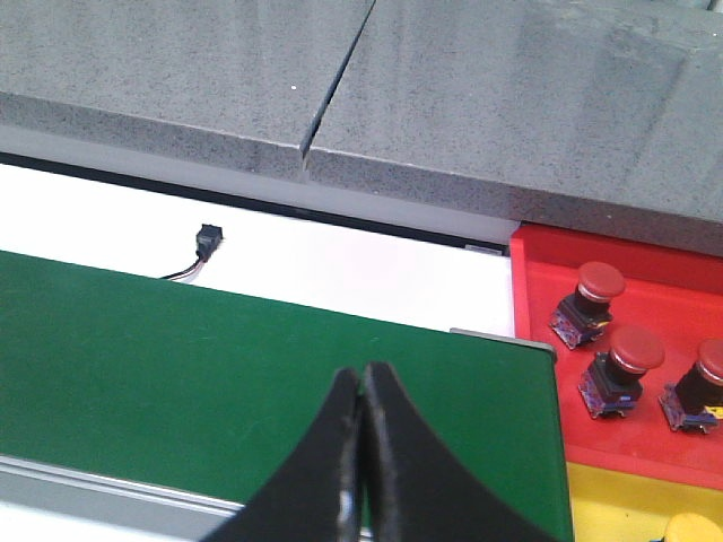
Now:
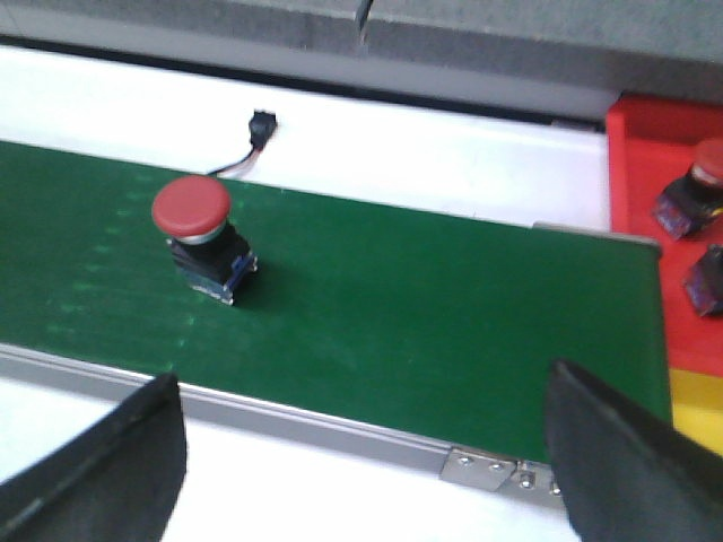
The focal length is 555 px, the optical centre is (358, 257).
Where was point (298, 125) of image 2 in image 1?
[243, 239]
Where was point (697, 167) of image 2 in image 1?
[582, 286]
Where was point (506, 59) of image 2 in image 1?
[425, 191]
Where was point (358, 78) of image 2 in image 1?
[298, 199]
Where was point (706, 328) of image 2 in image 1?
[599, 428]
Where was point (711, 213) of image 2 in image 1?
[596, 326]
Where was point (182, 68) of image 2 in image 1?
[135, 182]
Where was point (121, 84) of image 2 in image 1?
[74, 193]
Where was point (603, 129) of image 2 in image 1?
[508, 253]
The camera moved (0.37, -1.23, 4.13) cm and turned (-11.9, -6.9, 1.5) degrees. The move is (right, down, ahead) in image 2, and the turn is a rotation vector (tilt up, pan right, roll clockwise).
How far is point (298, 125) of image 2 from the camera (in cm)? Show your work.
Same point in image 1: (243, 239)
Lens distortion: small
Without the rotation = (243, 239) rotated by (11.9, 6.9, -1.5) degrees = (307, 125)
Shift in x = 307 - 298 = 9 px, too small to triangulate
Estimated depth ≈ 51.2 cm
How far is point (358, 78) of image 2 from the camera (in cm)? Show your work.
Same point in image 1: (298, 199)
Lens distortion: small
Without the rotation = (298, 199) rotated by (11.9, 6.9, -1.5) degrees = (361, 80)
Shift in x = 361 - 358 = 3 px, too small to triangulate
Estimated depth ≈ 51.9 cm
